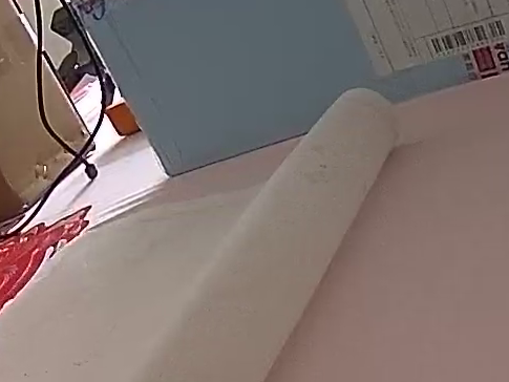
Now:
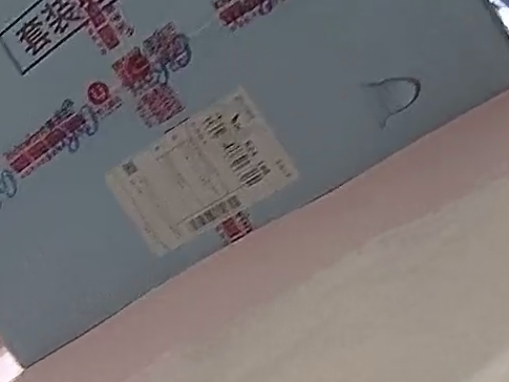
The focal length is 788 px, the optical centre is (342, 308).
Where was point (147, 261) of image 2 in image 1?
[362, 78]
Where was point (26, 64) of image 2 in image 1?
out of view
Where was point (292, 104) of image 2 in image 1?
out of view
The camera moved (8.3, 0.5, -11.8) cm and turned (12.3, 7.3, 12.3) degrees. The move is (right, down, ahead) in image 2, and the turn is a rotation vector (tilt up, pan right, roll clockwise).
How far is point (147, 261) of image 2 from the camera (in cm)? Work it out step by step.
Match in image 1: (362, 78)
Lens distortion: too large to triangulate
Depth by eye ≈ 58.0 cm
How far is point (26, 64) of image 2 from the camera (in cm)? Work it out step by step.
Match in image 1: out of view, so can't triangulate
Depth by eye ≈ 51.7 cm
